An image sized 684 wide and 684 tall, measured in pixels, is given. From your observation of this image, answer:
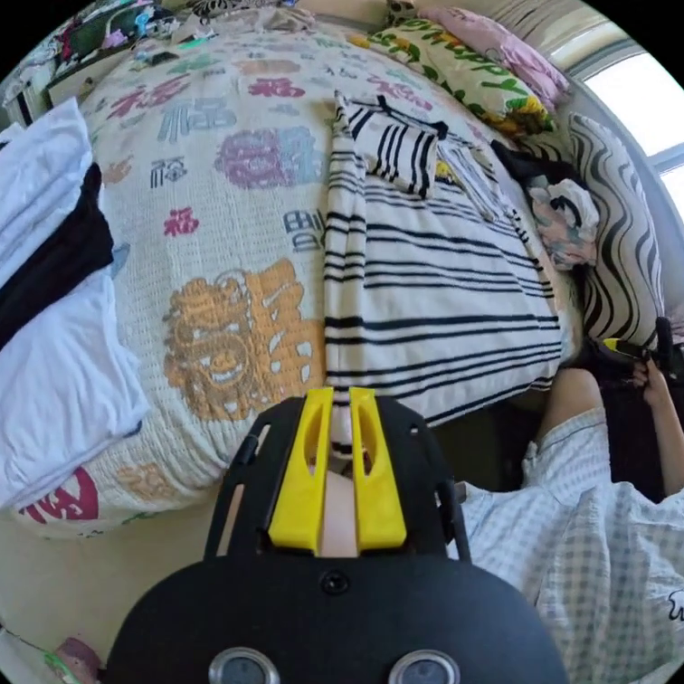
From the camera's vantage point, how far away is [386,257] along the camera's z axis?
0.366 metres

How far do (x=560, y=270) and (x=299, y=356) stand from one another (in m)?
0.818

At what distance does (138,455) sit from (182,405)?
8.0 cm

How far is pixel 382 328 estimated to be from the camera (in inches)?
13.21

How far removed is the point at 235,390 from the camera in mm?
256

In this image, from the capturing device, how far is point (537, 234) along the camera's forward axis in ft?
1.950

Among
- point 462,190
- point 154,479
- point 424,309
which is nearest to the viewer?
point 154,479

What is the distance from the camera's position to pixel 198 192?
0.296 meters

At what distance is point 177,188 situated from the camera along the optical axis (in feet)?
0.941

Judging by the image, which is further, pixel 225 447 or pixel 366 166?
pixel 366 166

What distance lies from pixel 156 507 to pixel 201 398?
167mm

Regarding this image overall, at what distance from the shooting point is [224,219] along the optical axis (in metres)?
0.300

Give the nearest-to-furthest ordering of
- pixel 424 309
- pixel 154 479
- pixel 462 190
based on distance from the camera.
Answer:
1. pixel 154 479
2. pixel 424 309
3. pixel 462 190

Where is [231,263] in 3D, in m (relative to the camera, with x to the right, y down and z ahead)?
(-0.134, -0.099, 0.290)

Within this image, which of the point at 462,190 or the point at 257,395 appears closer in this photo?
the point at 257,395

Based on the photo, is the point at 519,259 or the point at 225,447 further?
the point at 519,259

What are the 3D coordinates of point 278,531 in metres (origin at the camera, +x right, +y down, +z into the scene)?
(-0.017, 0.050, 0.054)

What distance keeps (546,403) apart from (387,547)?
2.318 ft

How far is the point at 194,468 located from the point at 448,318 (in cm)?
40.5

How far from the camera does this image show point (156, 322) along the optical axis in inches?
9.63

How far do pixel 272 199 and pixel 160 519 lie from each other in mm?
477

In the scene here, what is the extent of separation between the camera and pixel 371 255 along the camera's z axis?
0.358 meters

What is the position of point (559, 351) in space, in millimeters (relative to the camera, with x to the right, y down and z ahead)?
(550, 2, 504)
